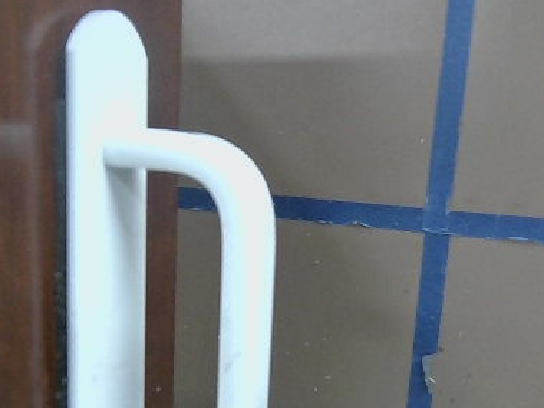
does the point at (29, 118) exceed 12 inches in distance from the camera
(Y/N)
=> N.
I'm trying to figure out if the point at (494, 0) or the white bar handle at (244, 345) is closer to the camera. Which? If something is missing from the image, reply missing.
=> white bar handle at (244, 345)
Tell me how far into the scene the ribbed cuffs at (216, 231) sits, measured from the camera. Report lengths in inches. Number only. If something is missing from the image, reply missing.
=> missing
